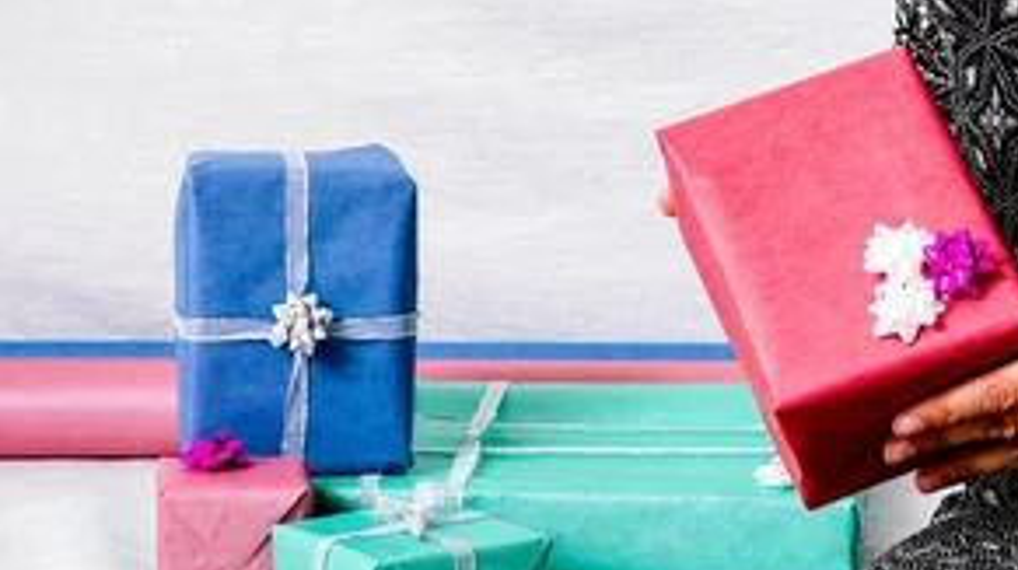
the red gift box seen at (813, 267) vs the teal gift box seen at (624, 487) farther	the teal gift box
the teal gift box seen at (624, 487) ↔ the blue gift box seen at (299, 305) distance	19 centimeters
the blue gift box seen at (299, 305) camera depth	199 centimeters
the pink wrapping paper roll seen at (68, 403) depth	217 centimeters
depth at the spot at pixel (215, 512)	187 centimeters
range to the spot at pixel (267, 494)	189 centimeters
estimated 3D distance, the red gift box seen at (813, 267) to the spot at pixel (267, 494)	41 centimeters
